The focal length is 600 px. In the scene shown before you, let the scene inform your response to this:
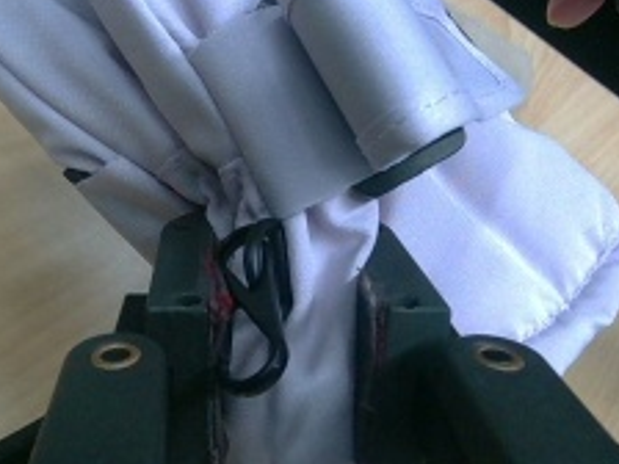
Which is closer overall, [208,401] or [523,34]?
[208,401]

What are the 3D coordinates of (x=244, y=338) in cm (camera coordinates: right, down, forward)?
(-1.0, 1.6, 9.0)

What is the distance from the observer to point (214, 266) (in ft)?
0.296

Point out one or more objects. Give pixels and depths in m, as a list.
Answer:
- little black clip [258, 307]: 0.088 m

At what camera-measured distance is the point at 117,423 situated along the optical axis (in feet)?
0.191

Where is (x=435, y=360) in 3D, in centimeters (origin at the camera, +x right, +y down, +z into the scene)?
(1.6, 1.6, 7.9)

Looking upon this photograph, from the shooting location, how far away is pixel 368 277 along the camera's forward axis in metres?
0.089

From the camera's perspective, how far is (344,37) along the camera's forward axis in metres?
0.082

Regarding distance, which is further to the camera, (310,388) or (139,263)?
(139,263)

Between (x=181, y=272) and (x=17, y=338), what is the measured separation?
6.14 inches

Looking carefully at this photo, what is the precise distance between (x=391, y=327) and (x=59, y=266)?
0.187 meters

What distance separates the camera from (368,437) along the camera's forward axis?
0.278 feet

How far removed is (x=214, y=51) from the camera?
88 millimetres

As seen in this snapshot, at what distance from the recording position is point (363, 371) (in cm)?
8.6

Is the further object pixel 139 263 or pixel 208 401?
pixel 139 263

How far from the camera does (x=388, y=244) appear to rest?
0.099 metres

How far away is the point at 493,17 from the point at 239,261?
44.7 centimetres

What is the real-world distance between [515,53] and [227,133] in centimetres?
40.0
